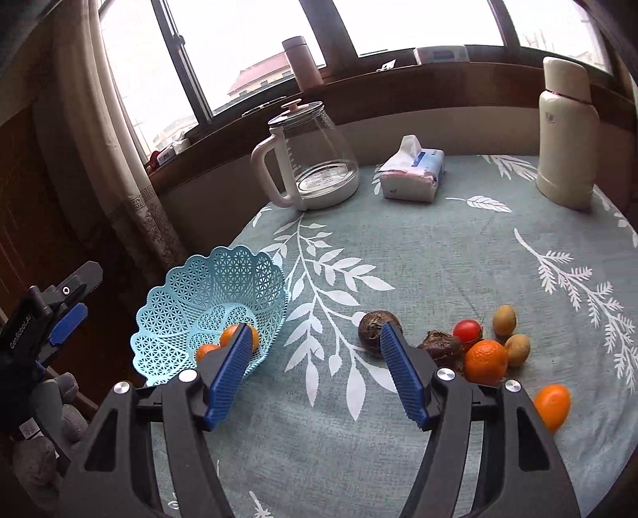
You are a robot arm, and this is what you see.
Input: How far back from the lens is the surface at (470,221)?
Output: The range from the camera to the surface at (470,221) is 29.1 centimetres.
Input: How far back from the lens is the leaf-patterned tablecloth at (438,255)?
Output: The range from the camera to the leaf-patterned tablecloth at (438,255) is 27.3 centimetres.
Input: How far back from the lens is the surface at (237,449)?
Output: The range from the camera to the surface at (237,449) is 17.2 centimetres.
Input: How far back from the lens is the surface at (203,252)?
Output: The range from the camera to the surface at (203,252) is 102.3 centimetres.
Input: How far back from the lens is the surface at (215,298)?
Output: The range from the camera to the surface at (215,298) is 32.9 centimetres.
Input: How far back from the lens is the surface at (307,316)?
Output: The range from the camera to the surface at (307,316) is 27.6 centimetres.
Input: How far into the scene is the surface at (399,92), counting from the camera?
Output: The photo places the surface at (399,92) at a depth of 45.3 centimetres.
